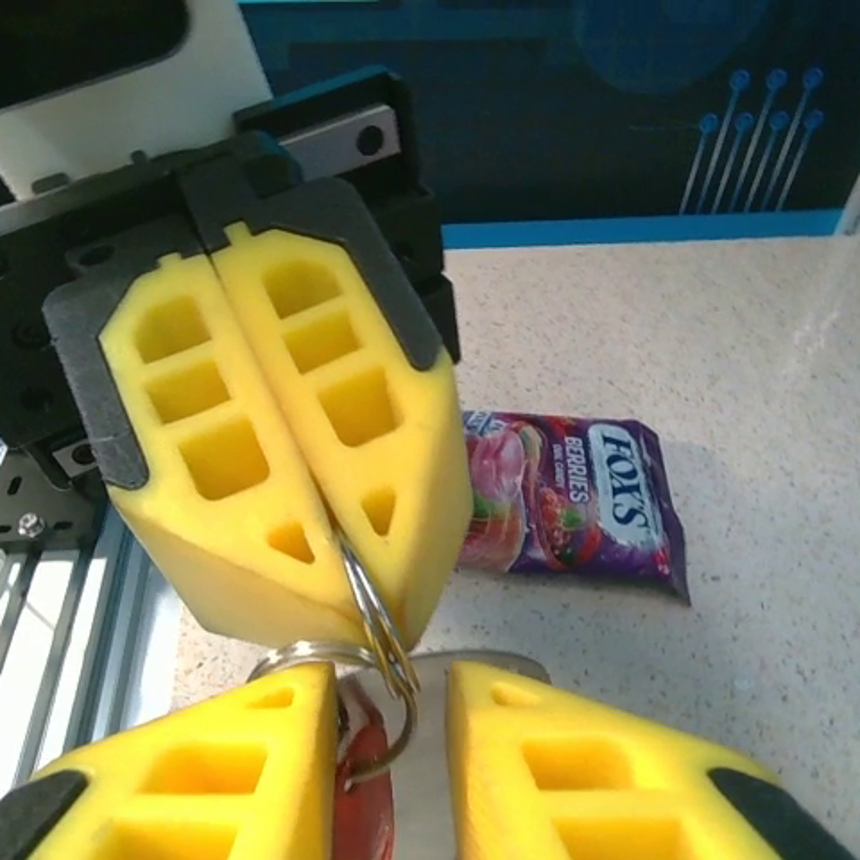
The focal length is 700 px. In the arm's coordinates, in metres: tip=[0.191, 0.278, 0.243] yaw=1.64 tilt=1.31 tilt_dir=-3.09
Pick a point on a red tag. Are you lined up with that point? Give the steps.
Red tag: pixel (364, 807)
Going straight down, the gripper lands at: (391, 697)
Error right in the picture ≈ -0.003 m
Error up in the picture ≈ -0.007 m
Picture right, in the arm's axes = (cos(yaw), sin(yaw)) = (cos(1.64), sin(1.64)) = (-0.069, 0.998)
Picture up, in the arm's axes = (-sin(yaw), cos(yaw)) = (-0.998, -0.069)
Move = error right × picture right + error up × picture up = -0.003 × (-0.069, 0.998) + (-0.007) × (-0.998, -0.069) = (0.007, -0.003) m
New position = tip + move = (0.191, 0.278) + (0.007, -0.003) = (0.198, 0.275) m
Distance to move = √(0.007² + (-0.003)²) = 0.008 m
Lined up (within 0.02 m)? 0.008 < 0.02, so yes
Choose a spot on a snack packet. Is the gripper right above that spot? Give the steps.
Snack packet: pixel (570, 491)
Going straight down, the gripper lands at: (391, 697)
Error right in the picture ≈ 0.111 m
Error up in the picture ≈ 0.231 m
Picture right, in the arm's axes = (cos(yaw), sin(yaw)) = (cos(1.64), sin(1.64)) = (-0.069, 0.998)
Picture up, in the arm's axes = (-sin(yaw), cos(yaw)) = (-0.998, -0.069)
Move = error right × picture right + error up × picture up = 0.111 × (-0.069, 0.998) + 0.231 × (-0.998, -0.069) = (-0.238, 0.095) m
New position = tip + move = (0.191, 0.278) + (-0.238, 0.095) = (-0.047, 0.373) m
Distance to move = √((-0.238)² + 0.095²) = 0.256 m
Lined up (within 0.02 m)? 0.256 ≥ 0.02, so no
